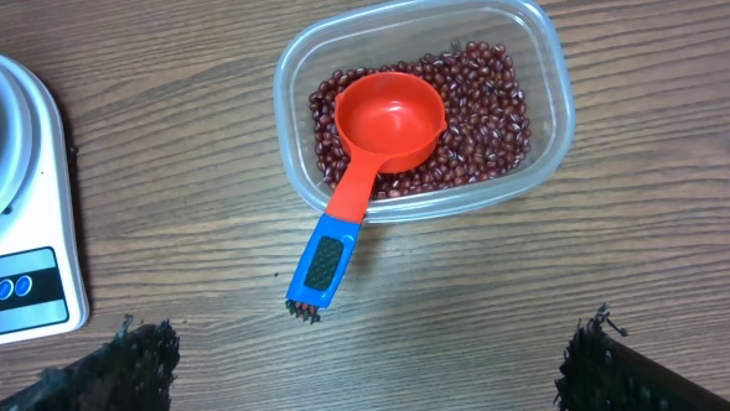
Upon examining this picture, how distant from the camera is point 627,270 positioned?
266 millimetres

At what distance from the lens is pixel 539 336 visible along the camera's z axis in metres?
0.269

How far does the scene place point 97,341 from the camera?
0.990 feet

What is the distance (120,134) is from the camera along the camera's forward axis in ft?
1.023

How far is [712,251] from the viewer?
0.261 metres

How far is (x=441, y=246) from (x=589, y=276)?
0.101 m

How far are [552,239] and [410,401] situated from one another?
0.484ft

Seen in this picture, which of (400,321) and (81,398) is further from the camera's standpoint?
(400,321)

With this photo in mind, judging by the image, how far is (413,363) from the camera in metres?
0.277

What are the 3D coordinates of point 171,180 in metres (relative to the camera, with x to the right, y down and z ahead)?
(-0.145, -0.019, 0.305)

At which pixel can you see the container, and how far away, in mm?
[545, 115], 221 mm

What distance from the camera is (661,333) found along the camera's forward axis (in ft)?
0.858

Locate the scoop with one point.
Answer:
[377,152]

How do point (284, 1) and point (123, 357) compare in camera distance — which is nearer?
point (123, 357)

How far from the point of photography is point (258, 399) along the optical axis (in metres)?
0.287

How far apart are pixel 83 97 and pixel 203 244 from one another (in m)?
0.154

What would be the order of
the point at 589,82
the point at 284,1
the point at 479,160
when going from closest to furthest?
the point at 479,160 < the point at 589,82 < the point at 284,1

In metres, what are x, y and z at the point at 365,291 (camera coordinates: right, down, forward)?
(0.000, 0.060, 0.284)

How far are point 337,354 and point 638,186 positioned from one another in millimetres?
238
